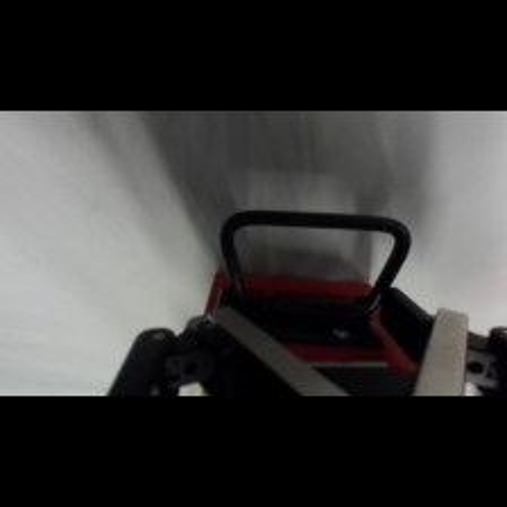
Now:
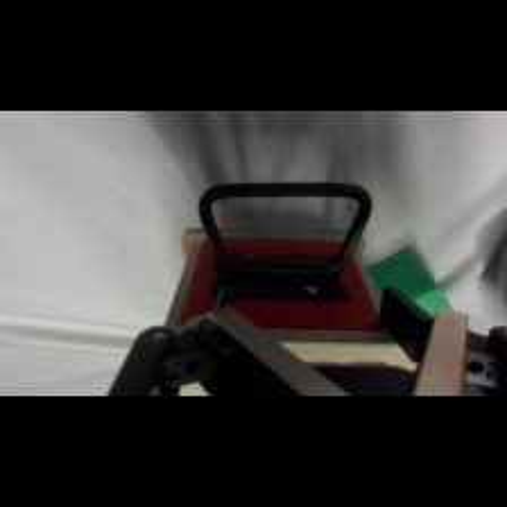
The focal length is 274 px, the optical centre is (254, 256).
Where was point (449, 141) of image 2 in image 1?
hidden
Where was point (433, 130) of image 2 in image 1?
hidden
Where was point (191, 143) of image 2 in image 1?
hidden
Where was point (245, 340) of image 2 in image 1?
on the gripper
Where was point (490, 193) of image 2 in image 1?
hidden
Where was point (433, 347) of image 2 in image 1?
on the gripper
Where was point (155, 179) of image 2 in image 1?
hidden
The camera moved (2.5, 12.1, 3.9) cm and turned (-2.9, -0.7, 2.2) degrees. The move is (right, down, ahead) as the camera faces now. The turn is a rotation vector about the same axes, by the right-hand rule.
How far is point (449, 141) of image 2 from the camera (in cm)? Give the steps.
In image 1: hidden, so can't triangulate
Depth ≈ 18.3 cm
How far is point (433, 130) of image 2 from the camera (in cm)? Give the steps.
In image 1: hidden, so can't triangulate
Depth ≈ 17.9 cm
